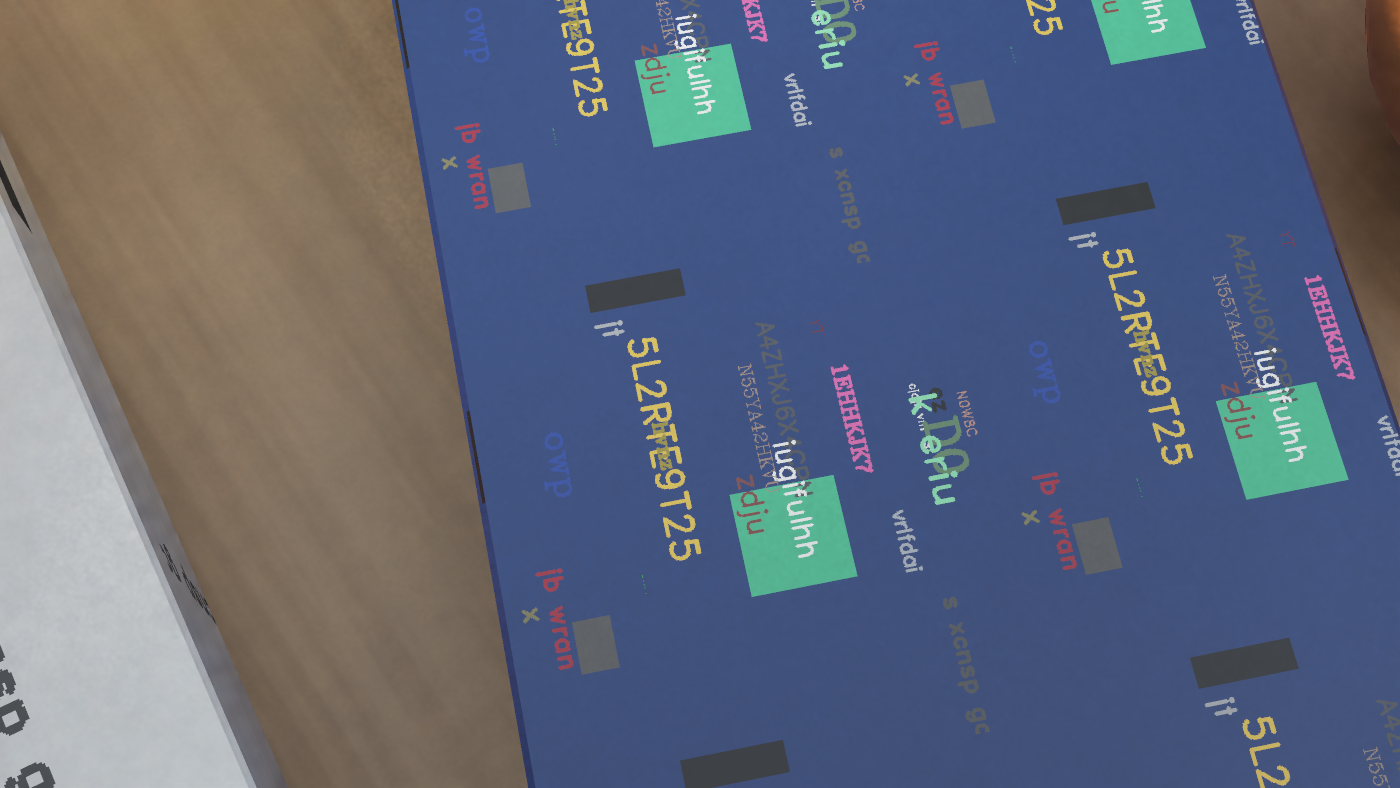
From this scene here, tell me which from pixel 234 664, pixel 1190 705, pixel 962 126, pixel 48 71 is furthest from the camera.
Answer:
pixel 48 71

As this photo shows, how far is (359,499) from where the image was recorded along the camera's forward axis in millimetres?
304

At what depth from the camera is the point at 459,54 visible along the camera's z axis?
25.6 centimetres

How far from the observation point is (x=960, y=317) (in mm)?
244

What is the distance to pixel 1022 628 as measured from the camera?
230mm

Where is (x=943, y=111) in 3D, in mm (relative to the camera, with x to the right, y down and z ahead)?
(29, -34, 253)

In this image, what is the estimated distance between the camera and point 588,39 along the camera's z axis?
0.257 meters

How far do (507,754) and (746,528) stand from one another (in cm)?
7.4

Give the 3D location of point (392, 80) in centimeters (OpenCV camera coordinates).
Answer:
(-4.8, -4.9, 32.9)

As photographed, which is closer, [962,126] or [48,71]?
[962,126]

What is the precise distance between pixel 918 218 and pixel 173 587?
0.341ft

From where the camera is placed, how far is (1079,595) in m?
0.232

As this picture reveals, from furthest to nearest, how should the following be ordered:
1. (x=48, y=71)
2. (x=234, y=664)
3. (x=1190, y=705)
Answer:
1. (x=48, y=71)
2. (x=234, y=664)
3. (x=1190, y=705)

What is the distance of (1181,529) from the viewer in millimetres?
234

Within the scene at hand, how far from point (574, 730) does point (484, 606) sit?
0.245ft

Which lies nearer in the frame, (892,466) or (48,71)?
(892,466)

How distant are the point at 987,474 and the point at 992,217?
0.105 feet

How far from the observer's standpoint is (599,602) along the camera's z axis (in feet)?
0.759

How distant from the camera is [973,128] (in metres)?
0.252

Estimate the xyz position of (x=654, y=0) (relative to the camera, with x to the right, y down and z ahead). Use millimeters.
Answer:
(-6, -48, 259)

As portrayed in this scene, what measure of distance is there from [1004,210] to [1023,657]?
0.054 meters

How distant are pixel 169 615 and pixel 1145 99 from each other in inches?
5.31
